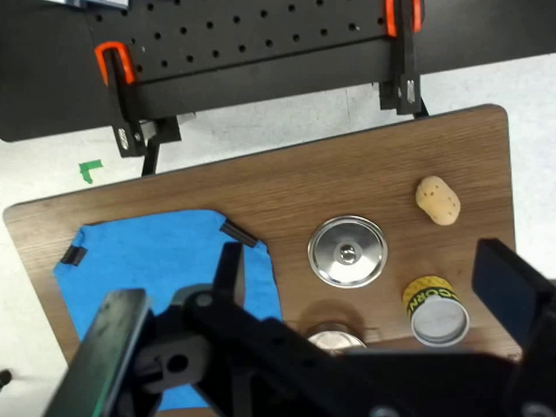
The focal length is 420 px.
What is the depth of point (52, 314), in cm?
61.1
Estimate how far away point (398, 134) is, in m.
0.493
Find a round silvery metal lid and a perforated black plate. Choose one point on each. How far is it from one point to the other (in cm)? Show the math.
Round silvery metal lid: at (347, 247), depth: about 53.0 cm
Perforated black plate: at (187, 36), depth: about 40.3 cm
Offset in the image plane: about 27.0 cm
Depth offset = 53.0 - 40.3 = 12.7 cm
Total distance = sqrt(offset in the image plane^2 + depth offset^2) = sqrt(27.0^2 + 12.7^2) = 29.8 cm
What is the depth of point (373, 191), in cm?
51.6
